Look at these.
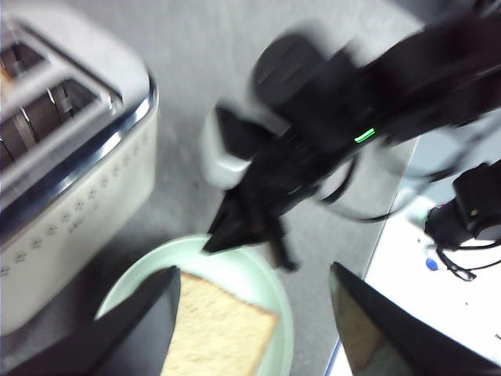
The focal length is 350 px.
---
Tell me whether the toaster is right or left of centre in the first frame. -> left
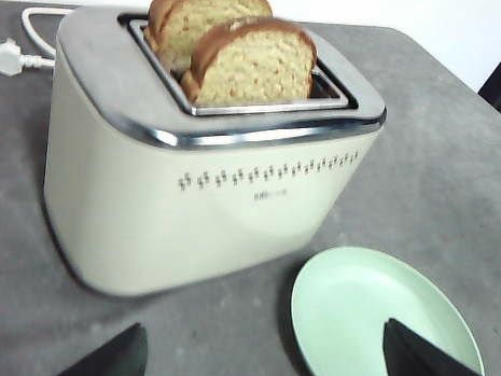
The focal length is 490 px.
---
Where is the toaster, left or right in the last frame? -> left
